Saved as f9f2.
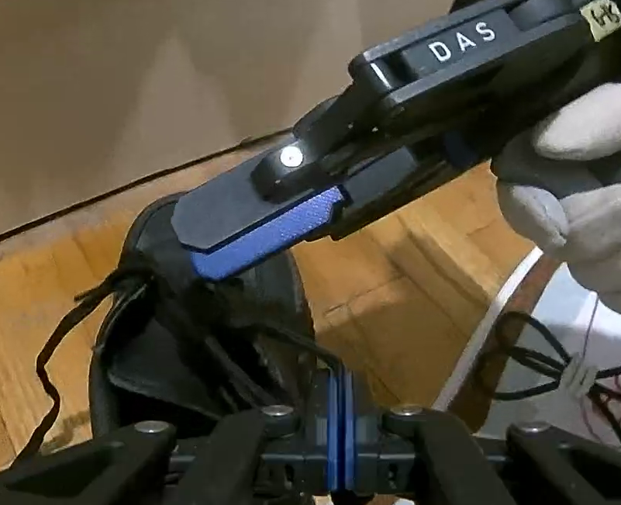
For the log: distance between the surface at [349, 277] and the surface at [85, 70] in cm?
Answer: 23
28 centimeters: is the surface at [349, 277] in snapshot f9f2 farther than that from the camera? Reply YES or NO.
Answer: YES
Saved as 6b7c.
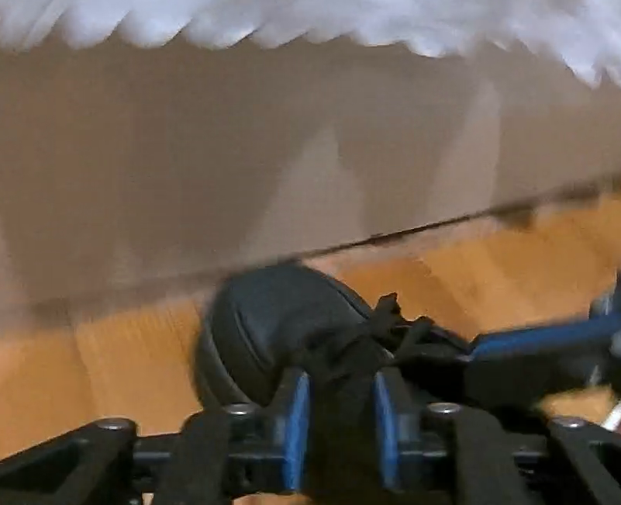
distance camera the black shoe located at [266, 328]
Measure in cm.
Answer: 29
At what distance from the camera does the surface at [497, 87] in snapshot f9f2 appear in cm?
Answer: 17
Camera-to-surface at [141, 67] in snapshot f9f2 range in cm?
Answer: 37
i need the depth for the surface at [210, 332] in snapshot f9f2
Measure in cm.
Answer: 23
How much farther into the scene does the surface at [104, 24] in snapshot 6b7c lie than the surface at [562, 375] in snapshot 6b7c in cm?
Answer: 11
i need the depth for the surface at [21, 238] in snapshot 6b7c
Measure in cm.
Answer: 35
